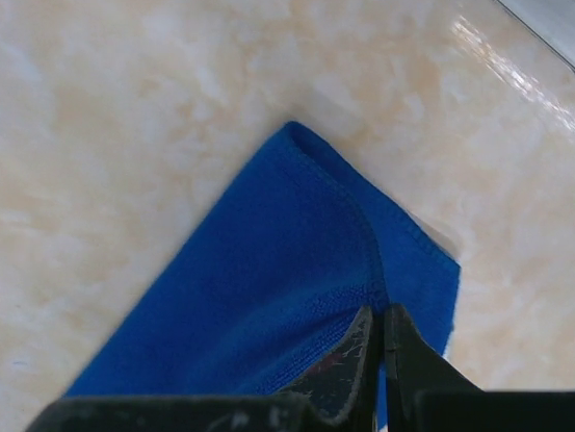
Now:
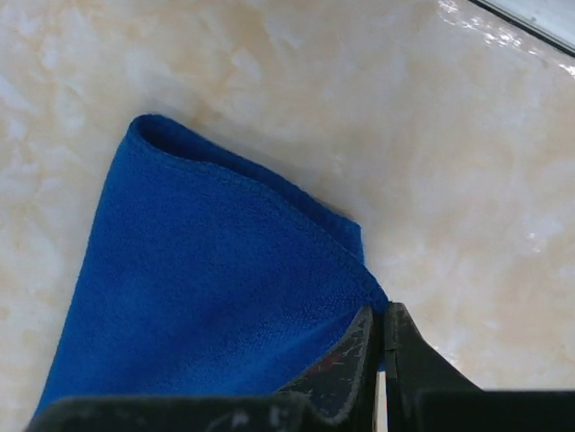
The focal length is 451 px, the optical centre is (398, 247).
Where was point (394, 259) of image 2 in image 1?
[481, 288]
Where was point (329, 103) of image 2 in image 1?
[470, 150]
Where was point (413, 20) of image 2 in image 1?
[556, 102]
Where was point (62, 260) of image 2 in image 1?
[195, 228]
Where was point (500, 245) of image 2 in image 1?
[572, 293]
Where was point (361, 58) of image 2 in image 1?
[507, 121]
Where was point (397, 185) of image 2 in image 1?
[504, 227]
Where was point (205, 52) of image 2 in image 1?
[383, 88]
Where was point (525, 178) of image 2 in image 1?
out of view
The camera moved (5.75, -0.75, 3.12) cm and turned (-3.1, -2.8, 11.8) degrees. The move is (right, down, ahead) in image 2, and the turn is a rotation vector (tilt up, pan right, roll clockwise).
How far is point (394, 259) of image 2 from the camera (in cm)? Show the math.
Same point in image 1: (481, 288)
Lens distortion: small
Without the rotation = (481, 288) rotated by (3.1, 2.8, -11.8) degrees = (508, 244)
Parallax in x = 508 - 394 = 114 px
Pixels from centre = 508 - 398 = 110 px
Depth = (focal length × move right - pixels from centre × move ahead) / parallax = (451 × 5.75 - 110 × 3.12) / 114 = (2593.25 - 343.2) / 114 = 2250.05 / 114 = 19.7 cm
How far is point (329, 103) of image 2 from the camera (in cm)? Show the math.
Same point in image 1: (470, 150)
Lens distortion: small
Without the rotation = (470, 150) rotated by (3.1, 2.8, -11.8) degrees = (469, 108)
Parallax in x = 469 - 329 = 140 px
Pixels from centre = 469 - 398 = 71 px
Depth = (focal length × move right - pixels from centre × move ahead) / parallax = (451 × 5.75 - 71 × 3.12) / 140 = (2593.25 - 221.52) / 140 = 2371.73 / 140 = 16.9 cm
